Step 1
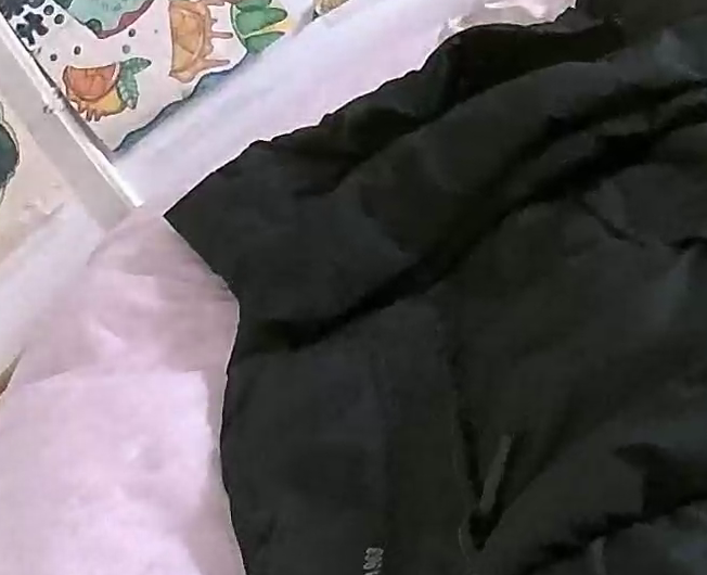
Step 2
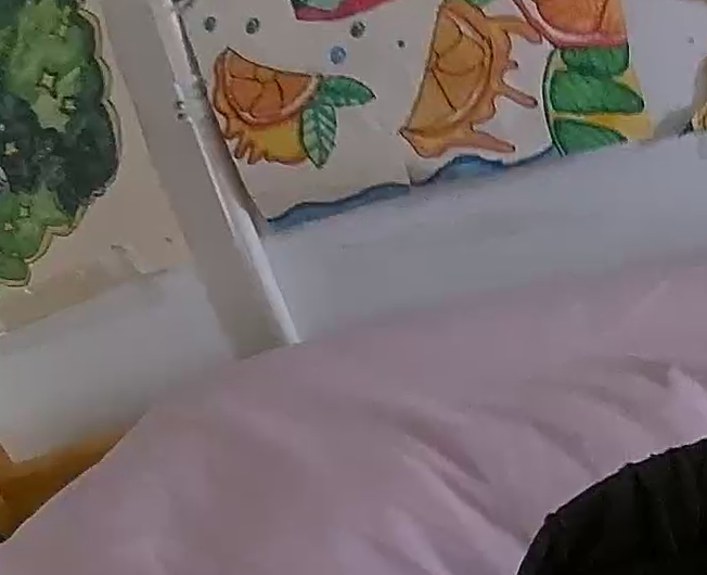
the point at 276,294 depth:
463 mm
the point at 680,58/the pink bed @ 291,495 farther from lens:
the point at 680,58
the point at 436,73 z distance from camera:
389 mm
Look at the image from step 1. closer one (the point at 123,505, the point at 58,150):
the point at 123,505
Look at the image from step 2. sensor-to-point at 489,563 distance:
244 mm
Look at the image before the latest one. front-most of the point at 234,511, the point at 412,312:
the point at 234,511
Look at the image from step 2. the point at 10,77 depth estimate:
400 mm
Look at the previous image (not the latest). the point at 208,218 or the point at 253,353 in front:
the point at 253,353
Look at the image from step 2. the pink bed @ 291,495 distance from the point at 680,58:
351 mm
